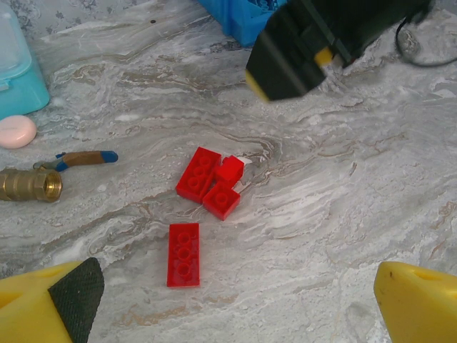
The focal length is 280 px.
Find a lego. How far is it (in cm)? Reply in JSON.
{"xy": [183, 239], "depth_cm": 29.7}
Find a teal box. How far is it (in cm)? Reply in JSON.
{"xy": [24, 94], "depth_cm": 36.9}
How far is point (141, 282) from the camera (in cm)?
29.2
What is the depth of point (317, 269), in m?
0.306
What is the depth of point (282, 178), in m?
0.362
